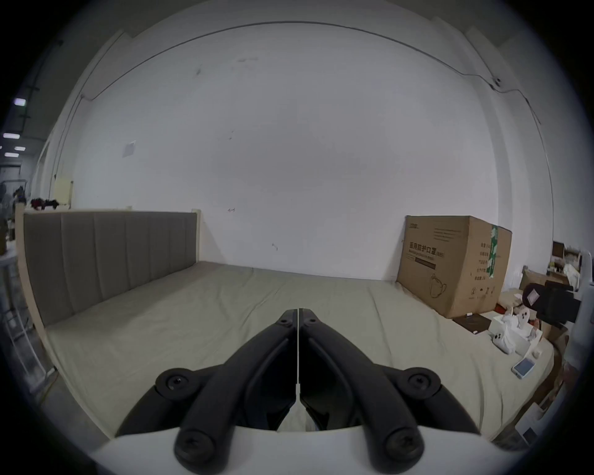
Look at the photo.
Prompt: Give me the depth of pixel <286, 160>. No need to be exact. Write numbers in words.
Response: one hundred thirteen centimetres

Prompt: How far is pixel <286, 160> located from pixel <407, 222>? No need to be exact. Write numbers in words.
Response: ninety-seven centimetres

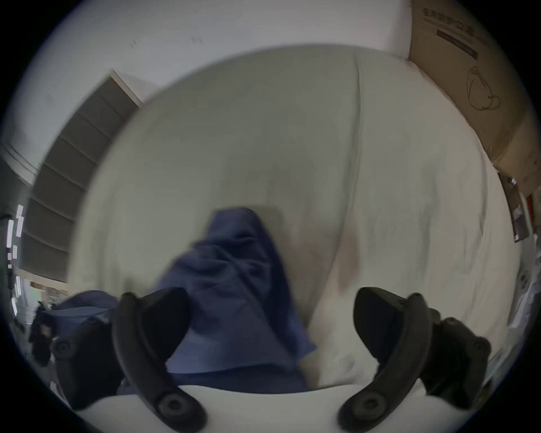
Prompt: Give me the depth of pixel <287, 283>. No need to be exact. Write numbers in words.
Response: eleven centimetres

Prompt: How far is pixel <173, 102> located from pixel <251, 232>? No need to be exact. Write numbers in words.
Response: forty-two centimetres

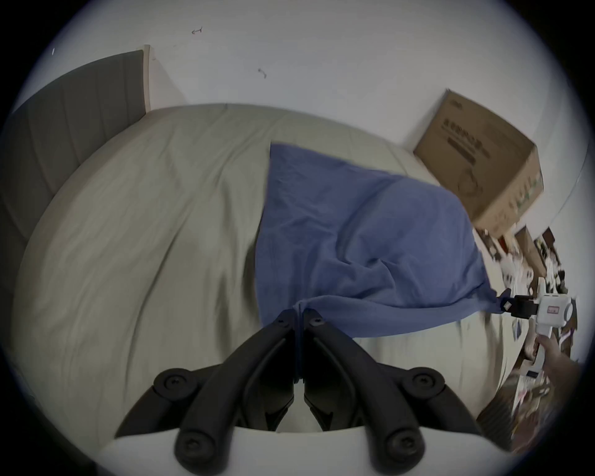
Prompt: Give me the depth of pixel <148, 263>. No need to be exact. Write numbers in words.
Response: fifteen centimetres

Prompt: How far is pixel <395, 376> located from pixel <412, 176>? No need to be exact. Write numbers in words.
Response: sixty-four centimetres

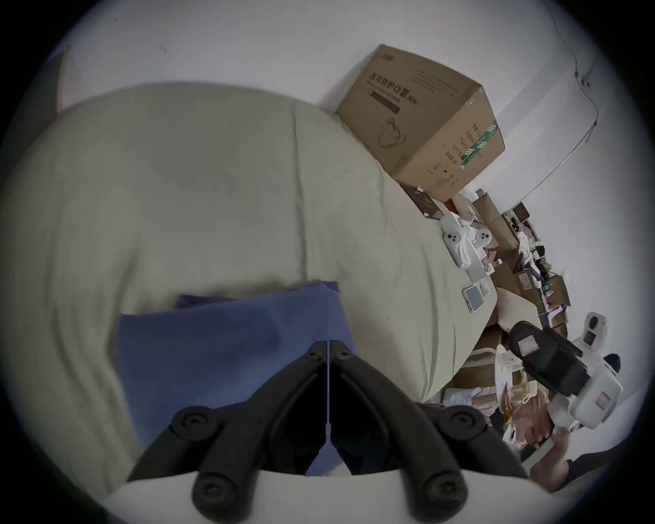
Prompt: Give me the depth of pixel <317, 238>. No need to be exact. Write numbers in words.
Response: twenty-eight centimetres

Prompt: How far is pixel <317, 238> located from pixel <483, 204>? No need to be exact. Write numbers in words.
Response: one hundred sixty centimetres

